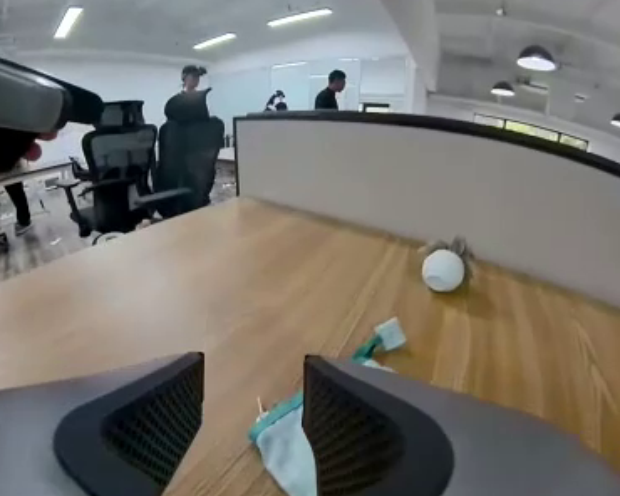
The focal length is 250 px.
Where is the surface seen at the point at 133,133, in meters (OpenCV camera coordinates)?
(-1.022, -0.689, 1.173)

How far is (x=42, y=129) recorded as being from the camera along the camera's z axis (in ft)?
0.239

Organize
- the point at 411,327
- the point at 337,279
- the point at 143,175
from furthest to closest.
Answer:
the point at 143,175 → the point at 337,279 → the point at 411,327

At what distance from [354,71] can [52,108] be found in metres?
5.704

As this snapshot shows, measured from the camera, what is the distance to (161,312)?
0.936 feet

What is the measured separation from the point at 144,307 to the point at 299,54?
6.130 metres

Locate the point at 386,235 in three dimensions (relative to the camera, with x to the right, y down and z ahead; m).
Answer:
(0.174, -0.028, 0.579)

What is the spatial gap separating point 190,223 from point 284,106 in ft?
14.748

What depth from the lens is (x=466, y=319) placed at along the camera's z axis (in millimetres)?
338

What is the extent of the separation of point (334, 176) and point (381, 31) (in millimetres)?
5311

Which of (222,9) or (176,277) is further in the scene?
(222,9)

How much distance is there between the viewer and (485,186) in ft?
1.527

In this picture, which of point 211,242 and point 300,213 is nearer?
point 211,242

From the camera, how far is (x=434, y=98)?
6013mm

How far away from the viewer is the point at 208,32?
4674 mm

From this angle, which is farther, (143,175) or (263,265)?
(143,175)

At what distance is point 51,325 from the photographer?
0.215m

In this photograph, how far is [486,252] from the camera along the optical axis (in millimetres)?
501

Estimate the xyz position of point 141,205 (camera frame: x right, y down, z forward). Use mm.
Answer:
(-596, -153, 765)

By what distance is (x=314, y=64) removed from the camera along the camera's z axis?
15.361ft

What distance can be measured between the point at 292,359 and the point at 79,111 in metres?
0.292

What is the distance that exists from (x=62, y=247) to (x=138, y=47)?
4.982m

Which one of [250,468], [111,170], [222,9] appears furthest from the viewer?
[222,9]
